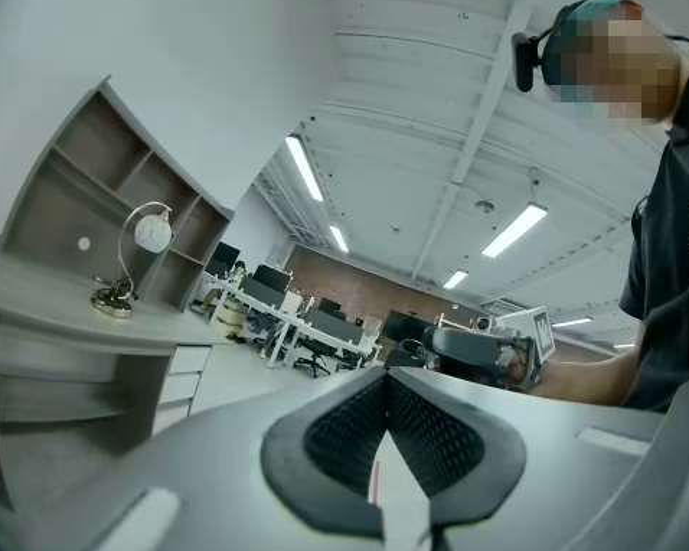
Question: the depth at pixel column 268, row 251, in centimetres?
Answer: 522.7 centimetres.

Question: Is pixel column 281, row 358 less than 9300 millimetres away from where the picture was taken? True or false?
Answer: True.

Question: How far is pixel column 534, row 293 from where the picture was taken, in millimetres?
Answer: 3702 millimetres.

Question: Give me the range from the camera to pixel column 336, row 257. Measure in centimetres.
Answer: 534.2 centimetres.

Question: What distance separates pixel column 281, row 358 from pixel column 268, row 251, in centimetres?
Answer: 258.5 centimetres.

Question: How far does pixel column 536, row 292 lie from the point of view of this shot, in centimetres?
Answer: 357.7 centimetres.

